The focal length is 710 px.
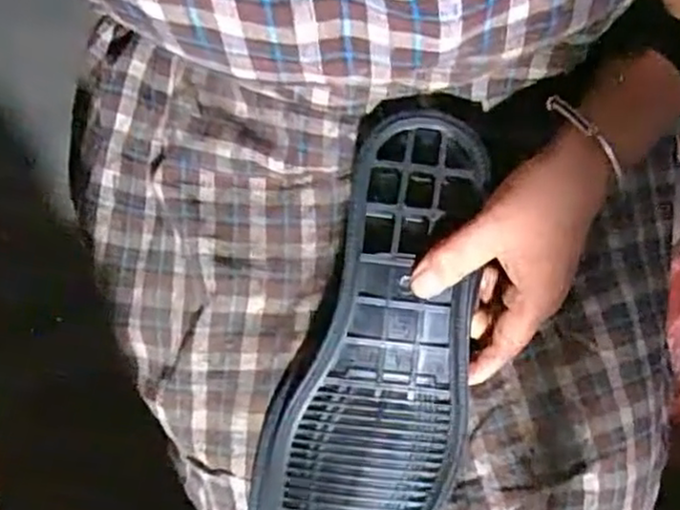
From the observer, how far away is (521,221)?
36.8 cm

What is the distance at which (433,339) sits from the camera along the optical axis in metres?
0.400

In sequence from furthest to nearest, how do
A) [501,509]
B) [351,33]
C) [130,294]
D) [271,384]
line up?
[130,294] → [271,384] → [501,509] → [351,33]

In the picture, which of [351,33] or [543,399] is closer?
[351,33]

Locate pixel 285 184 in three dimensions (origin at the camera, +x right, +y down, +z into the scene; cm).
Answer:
(-3.4, -4.4, 47.0)

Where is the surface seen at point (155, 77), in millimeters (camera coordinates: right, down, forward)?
(-117, -114, 488)

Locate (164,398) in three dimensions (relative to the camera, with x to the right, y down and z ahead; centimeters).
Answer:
(-10.8, 9.0, 45.9)

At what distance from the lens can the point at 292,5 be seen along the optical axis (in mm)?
296

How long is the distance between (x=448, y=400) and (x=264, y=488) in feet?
0.384

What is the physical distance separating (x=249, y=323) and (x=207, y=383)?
0.044 metres

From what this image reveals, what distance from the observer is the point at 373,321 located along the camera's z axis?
40.4 cm

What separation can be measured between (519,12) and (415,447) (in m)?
0.237

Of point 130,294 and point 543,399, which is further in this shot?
point 130,294

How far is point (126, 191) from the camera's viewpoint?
48.6 cm

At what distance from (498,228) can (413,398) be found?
0.110 meters

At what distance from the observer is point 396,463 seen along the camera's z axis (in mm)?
402

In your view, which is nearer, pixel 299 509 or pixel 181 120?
pixel 299 509

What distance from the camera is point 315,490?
0.405m

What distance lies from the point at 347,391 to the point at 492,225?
12.6 centimetres

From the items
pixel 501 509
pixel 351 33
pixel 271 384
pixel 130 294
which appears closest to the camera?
pixel 351 33

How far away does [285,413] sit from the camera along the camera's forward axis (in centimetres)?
41.4

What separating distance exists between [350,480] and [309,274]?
13.0 cm

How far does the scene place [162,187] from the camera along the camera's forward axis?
461 mm
